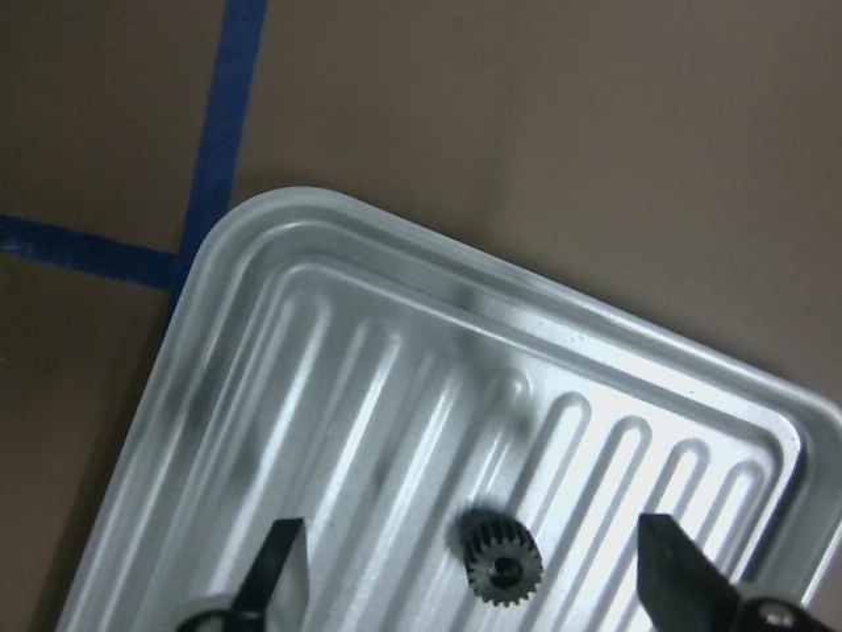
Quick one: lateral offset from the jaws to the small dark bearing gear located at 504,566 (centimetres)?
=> My estimate is 1.1 cm right.
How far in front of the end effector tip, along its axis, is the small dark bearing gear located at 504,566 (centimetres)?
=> 1.3 cm in the pointing direction.
